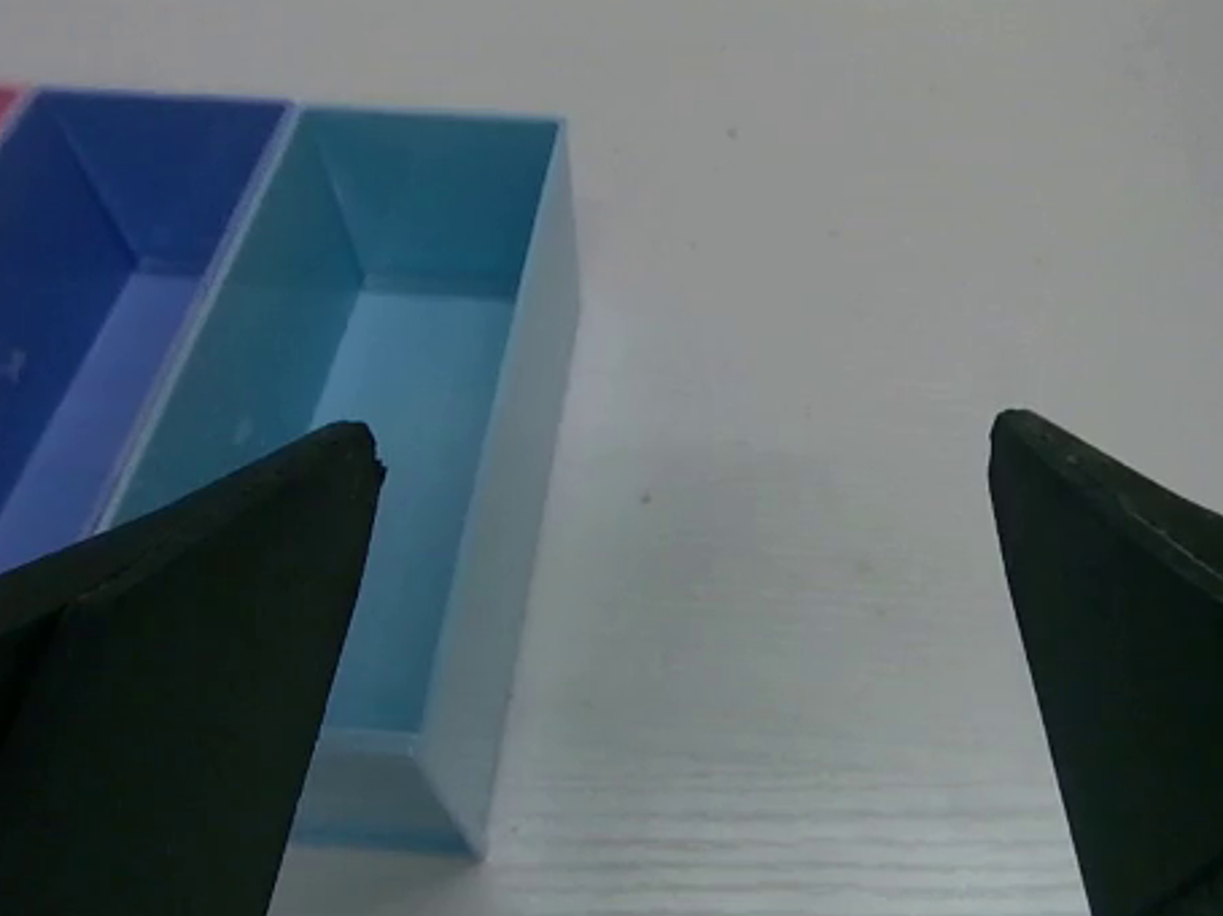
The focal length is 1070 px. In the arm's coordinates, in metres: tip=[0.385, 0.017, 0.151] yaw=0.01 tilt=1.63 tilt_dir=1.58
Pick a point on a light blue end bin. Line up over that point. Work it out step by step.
Light blue end bin: pixel (394, 295)
Going straight down, the gripper lands at: (690, 770)
Offset right in the picture ≈ -0.092 m
Offset up in the picture ≈ 0.137 m
Picture right, in the arm's axes = (cos(yaw), sin(yaw)) = (cos(0.01), sin(0.01)) = (1.000, 0.010)
Picture up, in the arm's axes = (-sin(yaw), cos(yaw)) = (-0.010, 1.000)
Move = offset right * picture right + offset up * picture up = -0.092 * (1.000, 0.010) + 0.137 * (-0.010, 1.000) = (-0.093, 0.136) m
Target = tip + move = (0.385, 0.017) + (-0.093, 0.136) = (0.292, 0.153) m
Distance to move = sqrt((-0.093)^2 + 0.136^2) = 0.165 m
Lined up already (within 0.02 m)? 0.165 >= 0.02, so no
